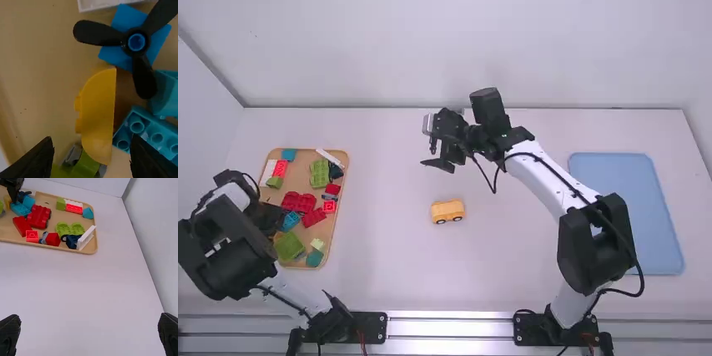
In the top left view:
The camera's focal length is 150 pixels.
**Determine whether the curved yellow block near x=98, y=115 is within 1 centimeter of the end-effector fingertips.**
No

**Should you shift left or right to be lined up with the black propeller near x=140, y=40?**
Right

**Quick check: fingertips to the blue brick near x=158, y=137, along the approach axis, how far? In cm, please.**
About 0.7 centimeters

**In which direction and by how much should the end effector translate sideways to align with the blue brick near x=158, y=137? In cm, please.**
Right 4.7 centimeters

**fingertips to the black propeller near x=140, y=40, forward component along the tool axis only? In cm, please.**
About 1.1 centimeters

